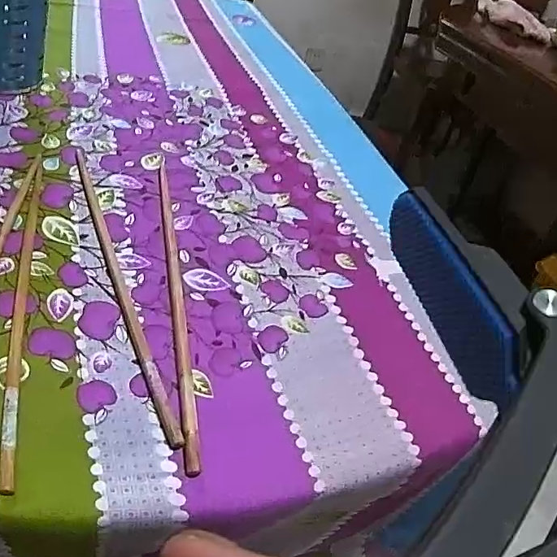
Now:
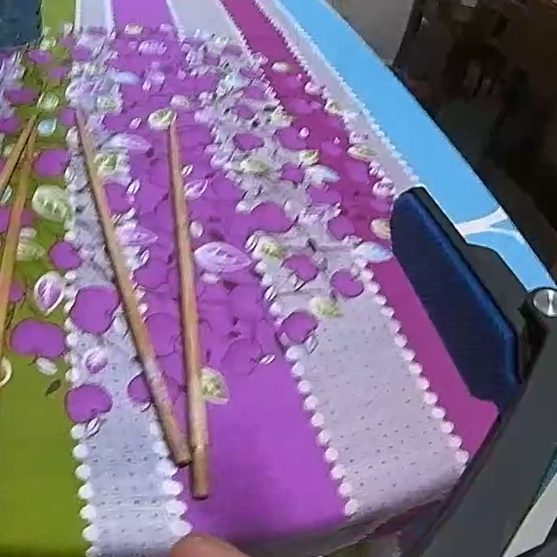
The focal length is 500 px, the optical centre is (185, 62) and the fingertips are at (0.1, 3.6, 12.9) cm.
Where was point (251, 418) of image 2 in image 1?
[234, 411]
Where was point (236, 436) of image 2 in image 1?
[221, 425]
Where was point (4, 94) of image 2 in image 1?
[11, 133]
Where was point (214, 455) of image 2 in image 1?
[203, 440]
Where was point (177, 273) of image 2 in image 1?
[169, 292]
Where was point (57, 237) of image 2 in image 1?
[65, 258]
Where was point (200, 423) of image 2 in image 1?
[191, 413]
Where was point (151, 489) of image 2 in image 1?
[151, 467]
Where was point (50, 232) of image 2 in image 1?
[58, 255]
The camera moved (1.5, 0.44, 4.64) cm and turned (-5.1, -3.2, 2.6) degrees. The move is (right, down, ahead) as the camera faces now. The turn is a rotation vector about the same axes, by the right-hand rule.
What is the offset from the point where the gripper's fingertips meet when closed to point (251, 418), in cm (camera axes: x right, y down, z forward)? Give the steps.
Same point in image 1: (234, 411)
Lens distortion: large, but it mostly cancels out here
Without the rotation = (234, 411) rotated by (5.1, 3.2, -2.6) degrees = (273, 348)
Parallax in y = 348 − 418 = -70 px
Pixels from centre = 348 − 62 = 286 px
Depth = (focal length × move down − pixels from centre × move ahead) / parallax = (500 × 0.44 − 286 × 4.64) / (-70) = (220 − 1327.04) / (-70) = -1107.04 / (-70) = 15.8 cm
Right of the camera ≈ 2.6 cm
Down from the camera ≈ 13.9 cm
Offset = (right, down, depth) − fingertips = (2.6, 13.9, 15.8) − (0.1, 3.6, 12.9) = (2.5, 10.3, 2.9) cm
If I closed now, would that point be between the fingertips? no
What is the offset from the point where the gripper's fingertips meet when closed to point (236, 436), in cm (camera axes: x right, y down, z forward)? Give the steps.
Same point in image 1: (221, 425)
Lens distortion: large, but it mostly cancels out here
Without the rotation = (221, 425) rotated by (5.1, 3.2, -2.6) degrees = (261, 361)
Parallax in y = 361 − 436 = -75 px
Pixels from centre = 361 − 62 = 299 px
Depth = (focal length × move down − pixels from centre × move ahead) / parallax = (500 × 0.44 − 299 × 4.64) / (-75) = (220 − 1387.36) / (-75) = -1167.36 / (-75) = 15.6 cm
Right of the camera ≈ 2.0 cm
Down from the camera ≈ 14.8 cm
Offset = (right, down, depth) − fingertips = (2.0, 14.8, 15.6) − (0.1, 3.6, 12.9) = (1.9, 11.2, 2.7) cm
If I closed now, would that point be between the fingertips? no
